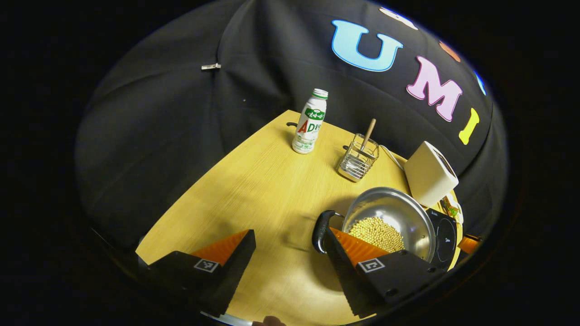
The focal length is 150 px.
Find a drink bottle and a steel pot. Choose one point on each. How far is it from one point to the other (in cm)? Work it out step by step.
Drink bottle: pixel (310, 122), depth ≈ 32.8 cm
Steel pot: pixel (393, 206), depth ≈ 28.1 cm
Difference in the image plane ≈ 30.6 cm
Depth difference = 32.8 - 28.1 = 4.7 cm
Total distance = √(difference in the image plane² + depth difference²) = √(30.6² + 4.7²) = 31.0 cm
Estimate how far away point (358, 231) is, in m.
0.250
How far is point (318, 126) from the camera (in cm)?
34.0
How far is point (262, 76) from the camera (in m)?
0.554
